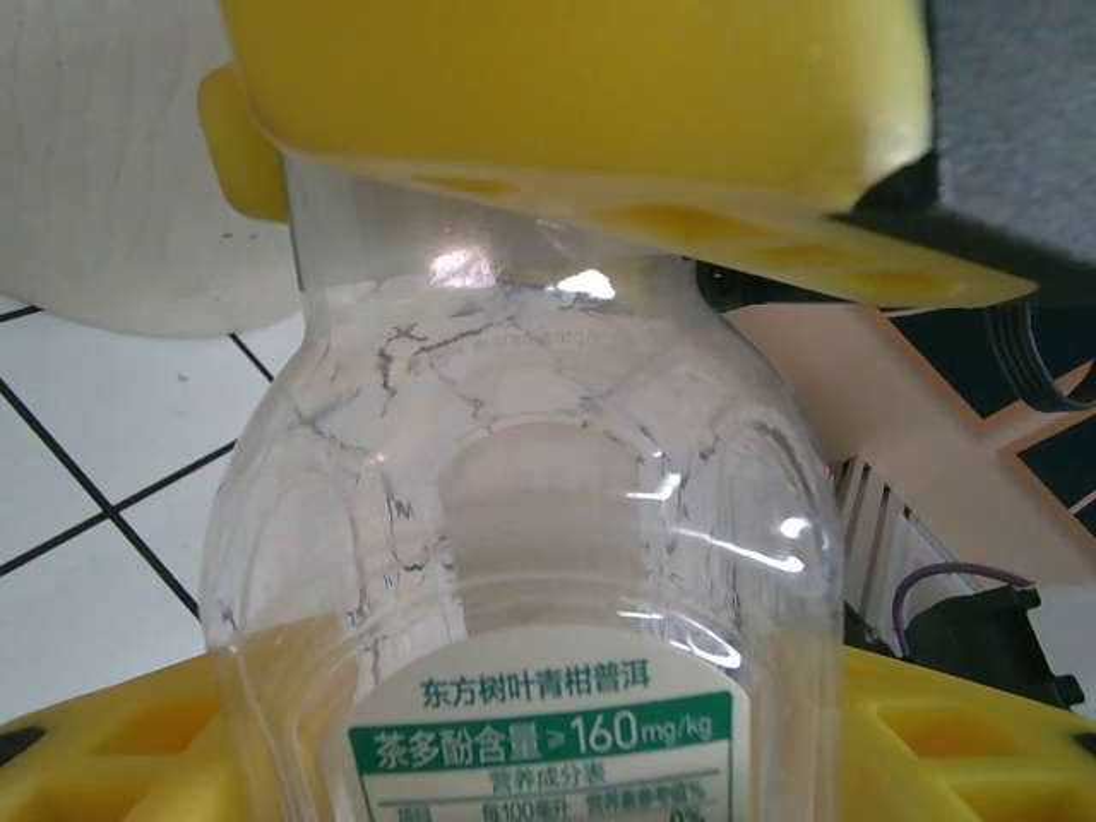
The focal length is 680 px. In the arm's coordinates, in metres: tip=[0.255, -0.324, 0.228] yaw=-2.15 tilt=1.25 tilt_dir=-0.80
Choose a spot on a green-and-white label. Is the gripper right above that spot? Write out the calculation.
Green-and-white label: at (595, 723)
Where the gripper would land: (554, 661)
Offset right in the image ≈ -0.017 m (measured in the arm's xy plane; from this camera angle, the point appears right of the landing spot)
Offset up in the image ≈ -0.020 m
Image right, in the arm's axes = (cos(yaw), sin(yaw)) = (cos(-2.15), sin(-2.15)) = (-0.547, -0.837)
Image up, in the arm's axes = (-sin(yaw), cos(yaw)) = (0.837, -0.547)
Move = offset right × image right + offset up × image up = -0.017 × (-0.547, -0.837) + (-0.020) × (0.837, -0.547) = (-0.007, 0.025) m
Goal = tip + move = (0.255, -0.324) + (-0.007, 0.025) = (0.248, -0.299) m
Length of the move = √((-0.007)² + 0.025²) = 0.026 m
Lined up (within 0.02 m)? 0.026 ≥ 0.02, so no
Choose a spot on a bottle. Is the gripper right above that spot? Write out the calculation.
Bottle: at (523, 564)
Where the gripper would land: (554, 661)
Offset right in the image ≈ -0.024 m
Offset up in the image ≈ -0.006 m (measured in the arm's xy plane; from this camera angle, the point appears above the landing spot)
Image right, in the arm's axes = (cos(yaw), sin(yaw)) = (cos(-2.15), sin(-2.15)) = (-0.547, -0.837)
Image up, in the arm's axes = (-sin(yaw), cos(yaw)) = (0.837, -0.547)
Move = offset right × image right + offset up × image up = -0.024 × (-0.547, -0.837) + (-0.006) × (0.837, -0.547) = (0.008, 0.023) m
Goal = tip + move = (0.255, -0.324) + (0.008, 0.023) = (0.263, -0.301) m
Length of the move = √(0.008² + 0.023²) = 0.024 m
Lined up (within 0.02 m)? 0.024 ≥ 0.02, so no
